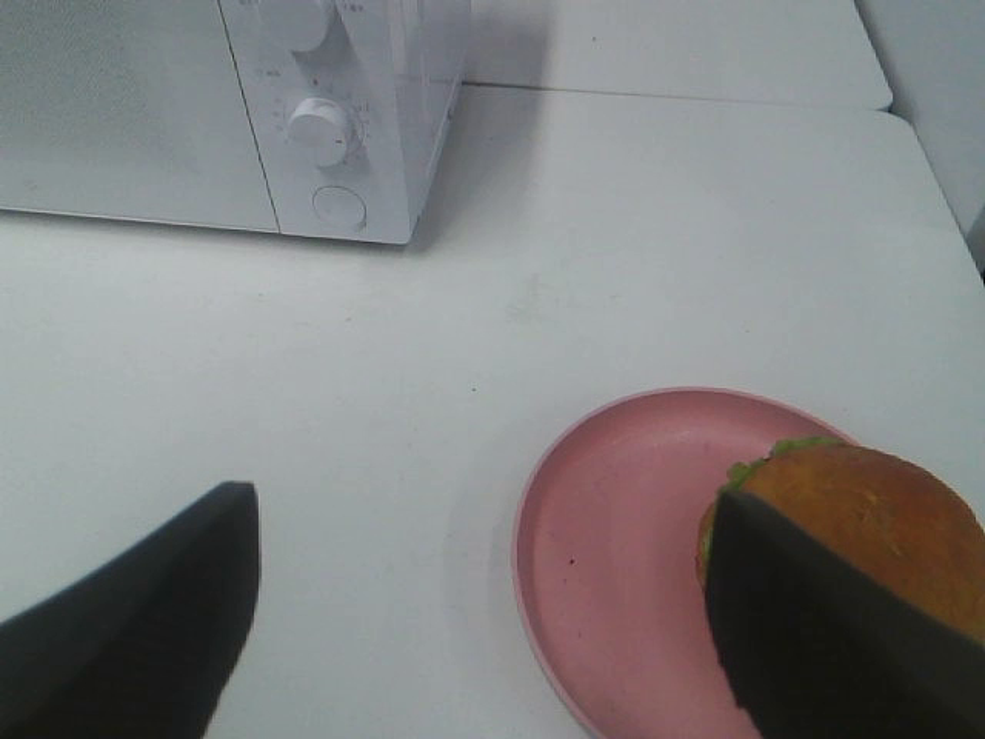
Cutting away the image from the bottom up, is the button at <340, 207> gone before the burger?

no

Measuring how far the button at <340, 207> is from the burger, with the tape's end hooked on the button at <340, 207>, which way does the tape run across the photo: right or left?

right

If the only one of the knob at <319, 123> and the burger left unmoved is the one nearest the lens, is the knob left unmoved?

no

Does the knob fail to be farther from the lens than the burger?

no

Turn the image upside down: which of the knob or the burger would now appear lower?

the knob

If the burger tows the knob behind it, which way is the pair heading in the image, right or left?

right

